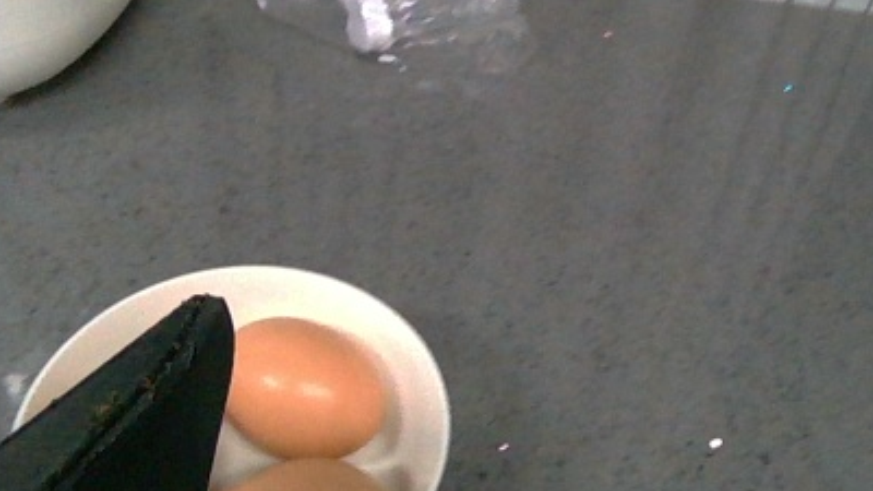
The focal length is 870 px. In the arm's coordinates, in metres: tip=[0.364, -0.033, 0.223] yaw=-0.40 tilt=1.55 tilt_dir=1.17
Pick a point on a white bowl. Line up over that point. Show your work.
White bowl: at (404, 454)
Where the gripper would land: below the image
Gap right in the image ≈ -0.021 m
Gap up in the image ≈ 0.103 m
Image right, in the arm's axes = (cos(yaw), sin(yaw)) = (cos(-0.40), sin(-0.40)) = (0.921, -0.389)
Image up, in the arm's axes = (-sin(yaw), cos(yaw)) = (0.389, 0.921)
Move = gap right · image right + gap up · image up = -0.021 · (0.921, -0.389) + 0.103 · (0.389, 0.921) = (0.021, 0.103) m
Goal = tip + move = (0.364, -0.033) + (0.021, 0.103) = (0.385, 0.070) m
Length of the move = √(0.021² + 0.103²) = 0.105 m
Already lined up (within 0.02 m)? 0.105 ≥ 0.02, so no
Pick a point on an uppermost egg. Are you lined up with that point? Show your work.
Uppermost egg: at (308, 398)
Where the gripper would land: below the image
Gap right in the image ≈ -0.051 m
Gap up in the image ≈ 0.111 m
Image right, in the arm's axes = (cos(yaw), sin(yaw)) = (cos(-0.40), sin(-0.40)) = (0.921, -0.389)
Image up, in the arm's axes = (-sin(yaw), cos(yaw)) = (0.389, 0.921)
Move = gap right · image right + gap up · image up = -0.051 · (0.921, -0.389) + 0.111 · (0.389, 0.921) = (-0.004, 0.122) m
Goal = tip + move = (0.364, -0.033) + (-0.004, 0.122) = (0.360, 0.089) m
Length of the move = √((-0.004)² + 0.122²) = 0.122 m
Lined up (within 0.02 m)? 0.122 ≥ 0.02, so no
